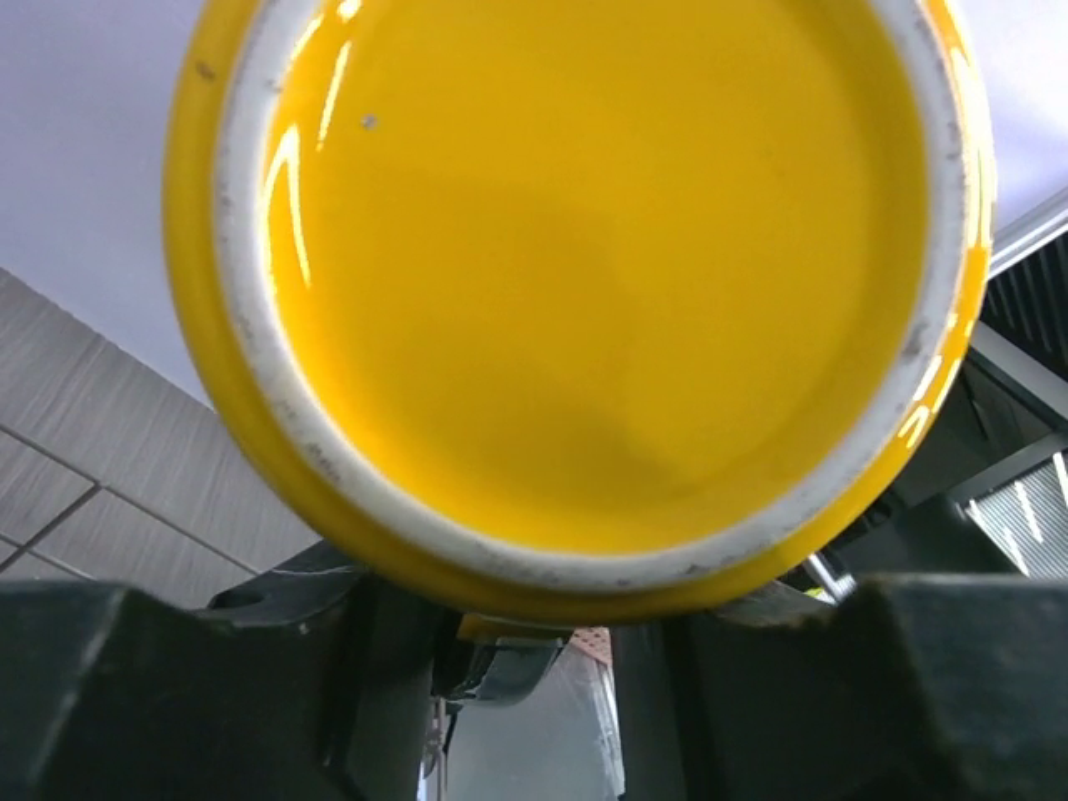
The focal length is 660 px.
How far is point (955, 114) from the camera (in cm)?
6.1
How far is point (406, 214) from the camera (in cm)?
6.4
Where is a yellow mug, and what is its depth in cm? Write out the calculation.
Pixel: (576, 301)
Edge pixels: (179, 312), (977, 312)
Size in pixels = 977 - 179 = 798 px
Actual size ~ 7.7 cm
Depth = focal length * actual size / size in pixels = 660 * 7.7 / 798 = 6.4 cm
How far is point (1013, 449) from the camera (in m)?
3.80
